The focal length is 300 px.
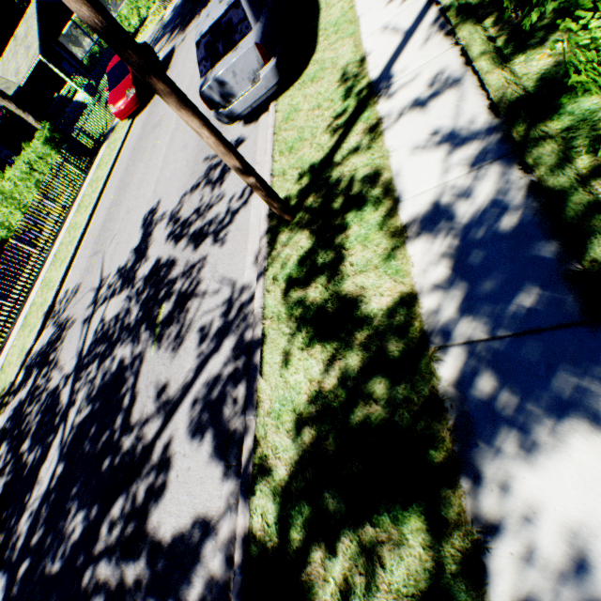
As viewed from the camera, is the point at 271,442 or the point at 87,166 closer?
the point at 271,442

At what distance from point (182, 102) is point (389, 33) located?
413 cm

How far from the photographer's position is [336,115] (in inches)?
191

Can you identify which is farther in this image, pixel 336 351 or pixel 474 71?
pixel 474 71

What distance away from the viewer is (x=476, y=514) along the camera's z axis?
2.03m

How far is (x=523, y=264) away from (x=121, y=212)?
10.7 metres

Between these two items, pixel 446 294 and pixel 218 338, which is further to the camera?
pixel 218 338

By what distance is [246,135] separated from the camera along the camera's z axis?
6.72 metres

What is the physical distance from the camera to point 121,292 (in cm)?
705

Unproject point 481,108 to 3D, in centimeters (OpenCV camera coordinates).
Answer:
(201, -214, 334)

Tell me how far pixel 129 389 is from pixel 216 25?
7101mm

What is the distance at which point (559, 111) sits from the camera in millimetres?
2934

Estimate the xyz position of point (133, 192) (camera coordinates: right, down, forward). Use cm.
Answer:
(-538, -347, 970)

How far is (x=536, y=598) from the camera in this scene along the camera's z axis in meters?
1.74

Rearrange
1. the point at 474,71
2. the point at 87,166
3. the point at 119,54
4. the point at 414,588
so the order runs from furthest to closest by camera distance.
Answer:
the point at 87,166 > the point at 474,71 > the point at 119,54 > the point at 414,588

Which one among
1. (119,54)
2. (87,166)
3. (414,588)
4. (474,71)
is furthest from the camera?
(87,166)

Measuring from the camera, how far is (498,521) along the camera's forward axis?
196 cm

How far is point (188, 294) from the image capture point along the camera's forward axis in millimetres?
5398

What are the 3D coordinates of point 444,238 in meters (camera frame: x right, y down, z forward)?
(1.42, -0.62, 2.96)

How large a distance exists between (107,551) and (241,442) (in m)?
2.53

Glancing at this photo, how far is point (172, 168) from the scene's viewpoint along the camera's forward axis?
8.57m

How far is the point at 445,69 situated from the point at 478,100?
0.89 meters

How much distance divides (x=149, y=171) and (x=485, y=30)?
9299 mm
